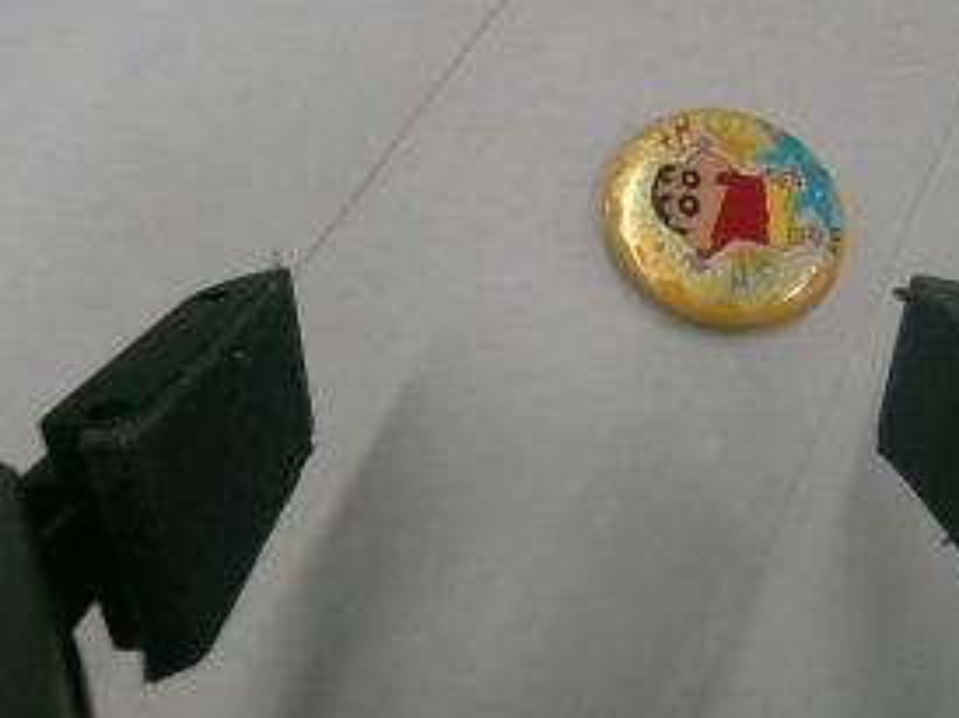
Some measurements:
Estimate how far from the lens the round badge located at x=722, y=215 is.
around 133 mm
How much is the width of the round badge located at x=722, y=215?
around 42 mm
